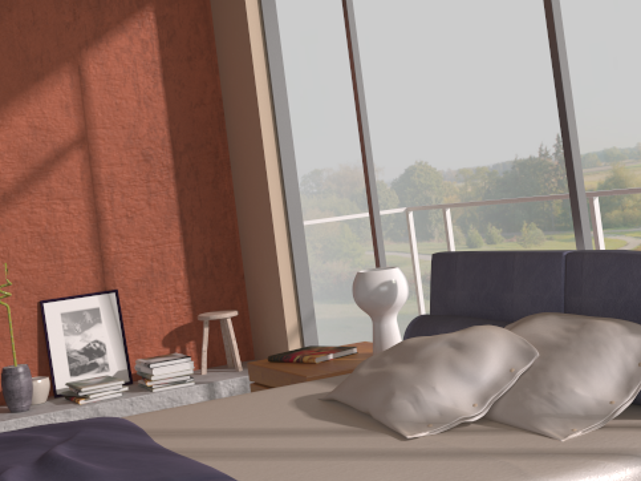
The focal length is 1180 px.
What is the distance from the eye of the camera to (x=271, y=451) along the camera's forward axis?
3.18 m

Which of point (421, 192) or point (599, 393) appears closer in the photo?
point (599, 393)

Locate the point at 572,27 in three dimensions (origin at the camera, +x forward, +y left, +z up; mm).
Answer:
(22625, -4849, 4103)

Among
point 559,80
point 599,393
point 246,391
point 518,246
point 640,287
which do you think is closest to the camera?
point 599,393

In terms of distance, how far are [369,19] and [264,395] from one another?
796 inches

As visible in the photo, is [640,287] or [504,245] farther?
[504,245]

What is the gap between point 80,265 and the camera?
684cm

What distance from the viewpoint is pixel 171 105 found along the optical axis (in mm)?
7084

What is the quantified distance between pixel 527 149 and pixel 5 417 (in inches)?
707

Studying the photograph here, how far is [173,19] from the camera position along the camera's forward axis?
7090 millimetres

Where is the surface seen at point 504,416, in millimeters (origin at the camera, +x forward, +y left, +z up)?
(3157, -484, -460)

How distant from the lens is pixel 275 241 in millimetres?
6722

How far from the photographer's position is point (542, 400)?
3092 mm

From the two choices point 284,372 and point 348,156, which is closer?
point 284,372

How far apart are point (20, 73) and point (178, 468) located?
424 cm

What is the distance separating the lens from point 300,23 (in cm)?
2402

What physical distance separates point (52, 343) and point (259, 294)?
49.0 inches

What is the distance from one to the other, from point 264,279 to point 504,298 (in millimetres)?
3099

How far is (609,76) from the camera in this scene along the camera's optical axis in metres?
22.5

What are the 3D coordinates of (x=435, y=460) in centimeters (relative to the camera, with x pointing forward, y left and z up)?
(286, -27, -52)

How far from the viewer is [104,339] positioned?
6835 millimetres

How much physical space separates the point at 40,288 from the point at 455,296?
323cm

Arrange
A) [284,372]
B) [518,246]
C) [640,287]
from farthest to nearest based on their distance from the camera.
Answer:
1. [518,246]
2. [284,372]
3. [640,287]
